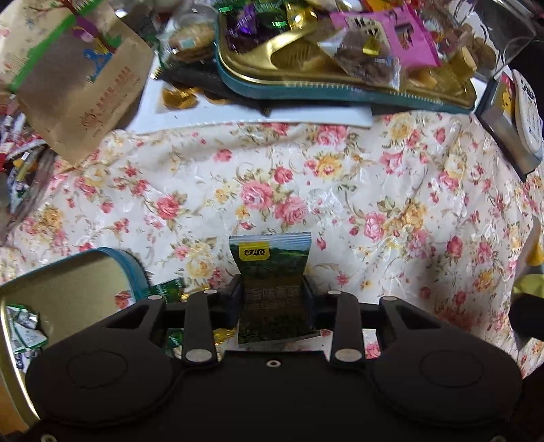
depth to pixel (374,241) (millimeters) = 215
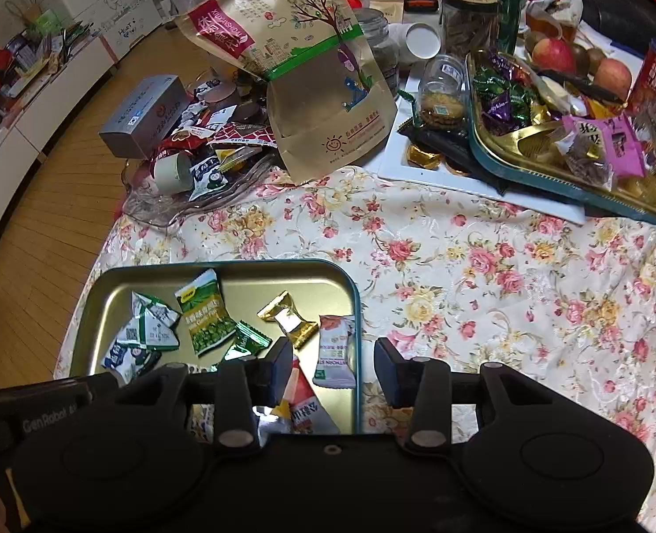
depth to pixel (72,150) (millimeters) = 1151
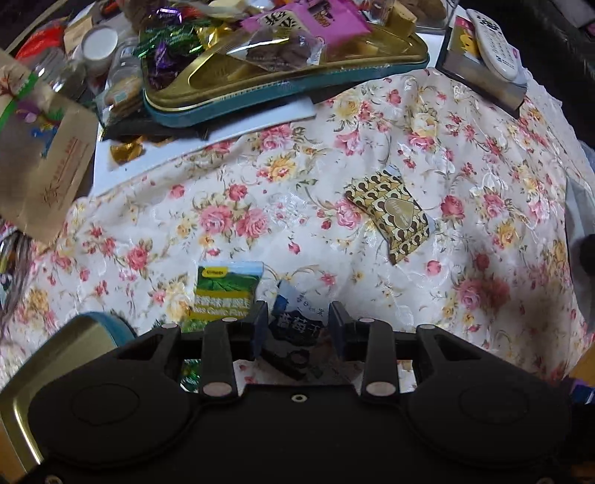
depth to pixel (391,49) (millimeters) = 236
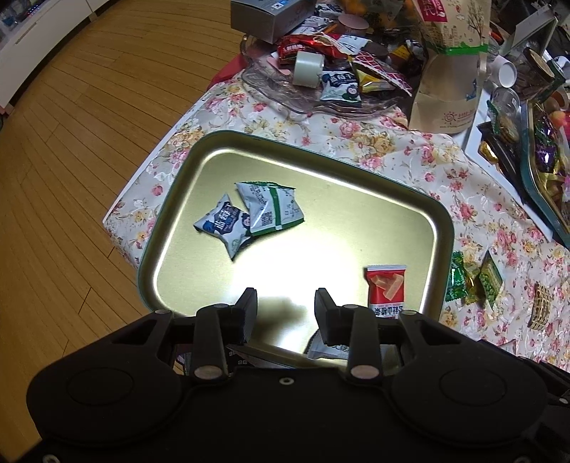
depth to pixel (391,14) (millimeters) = 276
